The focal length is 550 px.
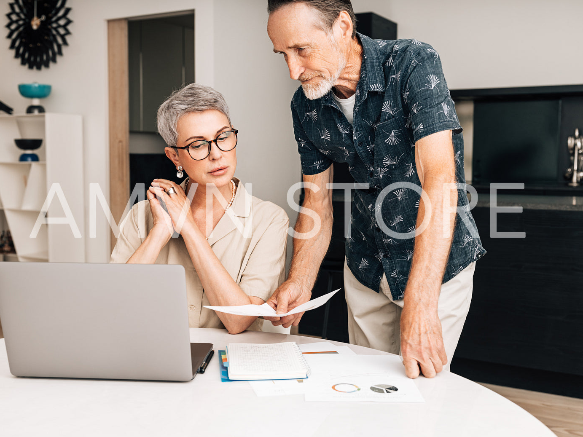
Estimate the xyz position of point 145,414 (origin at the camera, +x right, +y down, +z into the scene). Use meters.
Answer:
(-0.25, 0.33, 0.94)

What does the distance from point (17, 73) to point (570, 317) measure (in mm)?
4464

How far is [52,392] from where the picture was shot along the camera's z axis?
3.38 ft

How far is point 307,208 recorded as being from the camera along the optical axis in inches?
66.0

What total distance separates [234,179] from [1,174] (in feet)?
11.3

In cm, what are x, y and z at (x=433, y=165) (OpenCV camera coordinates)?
(32, -12, 124)

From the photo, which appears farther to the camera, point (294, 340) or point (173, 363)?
point (294, 340)

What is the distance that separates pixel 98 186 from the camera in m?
4.34

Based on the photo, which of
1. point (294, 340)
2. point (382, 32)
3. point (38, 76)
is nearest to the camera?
point (294, 340)

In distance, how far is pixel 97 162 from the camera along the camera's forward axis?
14.2 ft

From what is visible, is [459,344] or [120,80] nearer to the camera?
[459,344]

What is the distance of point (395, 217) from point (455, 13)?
3.03 metres

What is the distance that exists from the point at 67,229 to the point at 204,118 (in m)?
3.13

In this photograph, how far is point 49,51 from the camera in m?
4.39

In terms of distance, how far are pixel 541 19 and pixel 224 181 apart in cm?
311

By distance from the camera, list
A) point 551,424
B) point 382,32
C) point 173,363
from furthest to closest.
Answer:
point 382,32, point 551,424, point 173,363

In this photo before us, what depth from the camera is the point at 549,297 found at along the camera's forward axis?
2.77 m

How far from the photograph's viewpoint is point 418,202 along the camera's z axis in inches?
58.5

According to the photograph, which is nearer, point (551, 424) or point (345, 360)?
point (345, 360)

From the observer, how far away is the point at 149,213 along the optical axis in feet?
5.55

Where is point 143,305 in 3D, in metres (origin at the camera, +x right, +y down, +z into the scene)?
(-0.27, 0.16, 0.98)

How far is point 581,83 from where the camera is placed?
12.1ft

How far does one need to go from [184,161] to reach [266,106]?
2.67 m
